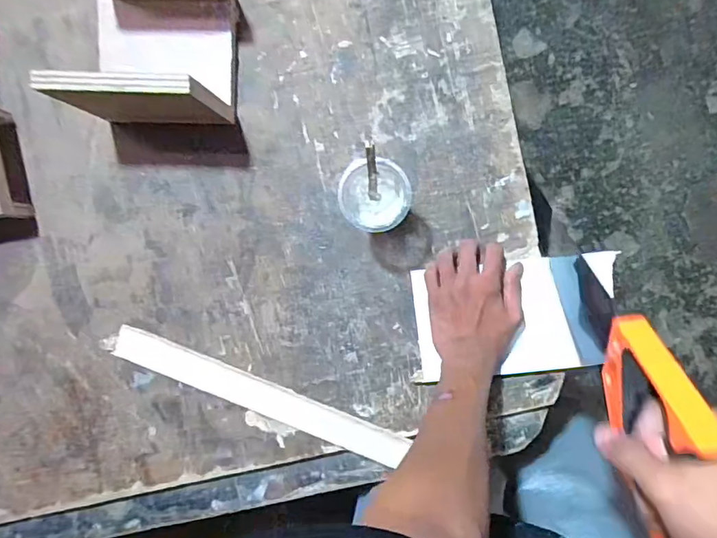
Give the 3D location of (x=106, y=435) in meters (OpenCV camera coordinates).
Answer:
(-0.299, 0.203, 0.639)

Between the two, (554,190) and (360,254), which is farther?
(554,190)

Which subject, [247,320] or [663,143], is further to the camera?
[663,143]

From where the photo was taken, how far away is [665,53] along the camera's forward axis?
1228mm

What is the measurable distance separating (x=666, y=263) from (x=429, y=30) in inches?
41.26

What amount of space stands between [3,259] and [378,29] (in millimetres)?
500

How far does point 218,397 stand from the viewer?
0.606 m

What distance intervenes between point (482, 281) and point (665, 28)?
1148 millimetres

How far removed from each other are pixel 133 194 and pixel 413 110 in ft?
1.111

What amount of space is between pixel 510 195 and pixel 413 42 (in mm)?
206

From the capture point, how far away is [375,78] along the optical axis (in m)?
0.585

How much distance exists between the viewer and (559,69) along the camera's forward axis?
126.7 cm

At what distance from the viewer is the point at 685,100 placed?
4.029ft

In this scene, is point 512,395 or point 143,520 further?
point 143,520

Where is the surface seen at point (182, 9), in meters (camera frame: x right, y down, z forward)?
(-0.194, -0.292, 0.609)

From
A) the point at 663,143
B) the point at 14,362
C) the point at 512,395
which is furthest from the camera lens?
the point at 663,143

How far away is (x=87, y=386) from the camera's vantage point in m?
0.636

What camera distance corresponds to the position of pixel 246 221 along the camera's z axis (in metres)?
0.609

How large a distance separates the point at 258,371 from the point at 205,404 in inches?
2.94

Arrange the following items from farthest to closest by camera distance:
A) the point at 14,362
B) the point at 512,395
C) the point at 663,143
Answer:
the point at 663,143, the point at 14,362, the point at 512,395

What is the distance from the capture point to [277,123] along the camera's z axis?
60.1cm

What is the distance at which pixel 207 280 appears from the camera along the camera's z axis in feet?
2.024

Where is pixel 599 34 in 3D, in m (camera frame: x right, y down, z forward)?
(0.623, -0.601, 1.245)
